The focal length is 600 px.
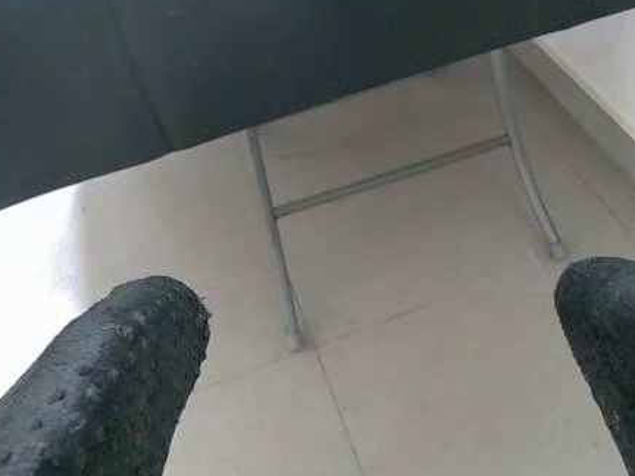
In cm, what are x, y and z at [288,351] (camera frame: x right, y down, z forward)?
(-4.4, 17.8, 94.0)

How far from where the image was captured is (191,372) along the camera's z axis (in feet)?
0.320

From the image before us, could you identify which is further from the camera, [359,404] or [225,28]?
[359,404]

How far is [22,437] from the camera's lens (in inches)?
2.35

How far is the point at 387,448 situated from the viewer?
2.742ft

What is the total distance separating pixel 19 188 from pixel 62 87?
6.7 cm

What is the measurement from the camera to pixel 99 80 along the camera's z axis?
30.6cm

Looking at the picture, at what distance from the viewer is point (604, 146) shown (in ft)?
3.504

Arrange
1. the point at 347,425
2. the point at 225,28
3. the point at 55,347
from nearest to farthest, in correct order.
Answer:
the point at 55,347 → the point at 225,28 → the point at 347,425

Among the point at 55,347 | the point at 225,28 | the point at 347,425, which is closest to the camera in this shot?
the point at 55,347

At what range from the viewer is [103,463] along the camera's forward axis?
2.56 inches

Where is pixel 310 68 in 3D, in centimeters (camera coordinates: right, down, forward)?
(-0.3, -9.2, 32.6)

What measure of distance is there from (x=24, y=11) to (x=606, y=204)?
1.002m

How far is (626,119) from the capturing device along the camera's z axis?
3.241 feet

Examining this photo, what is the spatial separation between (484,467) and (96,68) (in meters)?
0.726

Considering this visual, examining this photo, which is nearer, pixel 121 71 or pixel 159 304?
pixel 159 304

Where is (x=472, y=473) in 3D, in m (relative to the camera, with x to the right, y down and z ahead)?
(0.211, 0.322, 0.803)

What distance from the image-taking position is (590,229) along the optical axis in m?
1.012

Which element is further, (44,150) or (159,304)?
(44,150)

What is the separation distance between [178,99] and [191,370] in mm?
249

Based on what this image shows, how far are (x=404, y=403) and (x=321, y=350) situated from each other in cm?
15.4

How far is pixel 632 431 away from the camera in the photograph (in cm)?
7.9
